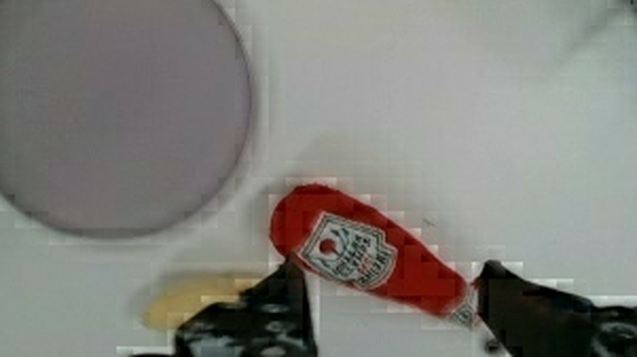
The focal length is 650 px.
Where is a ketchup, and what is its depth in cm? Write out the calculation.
Location: (367, 258)
Endpoints: (361, 289), (395, 221)
Span in the image = √((395 − 361)² + (289 − 221)²) = 76 px
Real span ≈ 6.2 cm
Distance = focal length × real span / span in the image = 650 × 6.2 / 76 = 53.0 cm
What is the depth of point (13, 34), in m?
0.477
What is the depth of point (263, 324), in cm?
12.4
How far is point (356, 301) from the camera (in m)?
0.563
